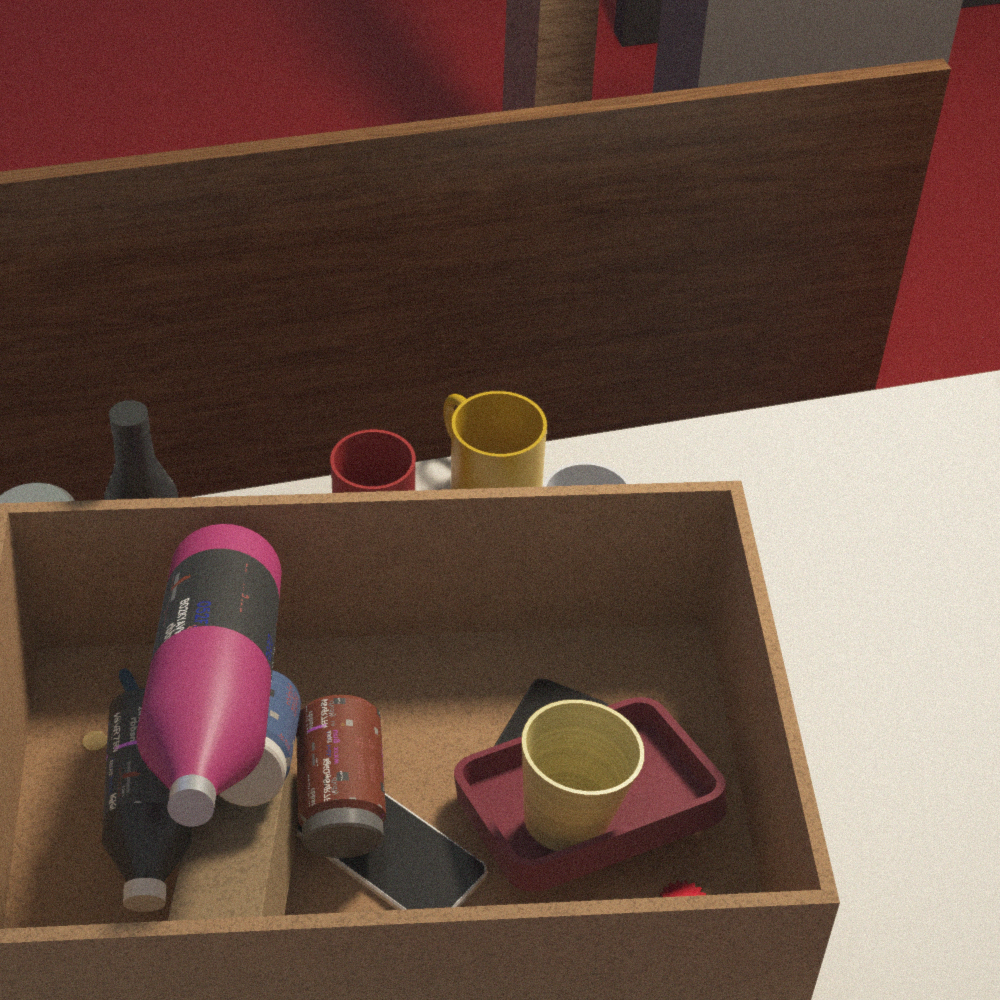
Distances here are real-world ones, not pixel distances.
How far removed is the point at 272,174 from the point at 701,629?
0.623 metres

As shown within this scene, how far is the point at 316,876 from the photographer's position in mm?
1449

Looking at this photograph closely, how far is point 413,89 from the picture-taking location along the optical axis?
12.282ft

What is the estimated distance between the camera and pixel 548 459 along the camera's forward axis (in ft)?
5.857

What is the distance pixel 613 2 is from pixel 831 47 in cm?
141.2

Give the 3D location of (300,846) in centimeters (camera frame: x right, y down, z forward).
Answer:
(-15.6, 27.2, 146.8)

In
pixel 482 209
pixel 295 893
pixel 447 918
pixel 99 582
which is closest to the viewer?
pixel 447 918

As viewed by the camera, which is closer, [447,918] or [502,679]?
[447,918]

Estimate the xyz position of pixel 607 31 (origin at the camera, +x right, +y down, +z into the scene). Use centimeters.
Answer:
(22.5, -98.1, 391.8)

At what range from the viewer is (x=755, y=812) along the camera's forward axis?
1.466 m

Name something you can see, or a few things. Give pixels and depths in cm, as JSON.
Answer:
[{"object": "bottle", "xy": [138, 812], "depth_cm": 134.6}]

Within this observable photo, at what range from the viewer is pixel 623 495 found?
1518 millimetres

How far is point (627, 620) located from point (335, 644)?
25.4 cm

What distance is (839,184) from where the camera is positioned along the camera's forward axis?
80.13 inches

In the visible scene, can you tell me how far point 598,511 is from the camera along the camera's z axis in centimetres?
153.0

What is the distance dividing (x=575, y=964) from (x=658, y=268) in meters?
0.968

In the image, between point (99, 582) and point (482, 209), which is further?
point (482, 209)

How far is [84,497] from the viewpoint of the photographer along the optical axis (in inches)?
81.83
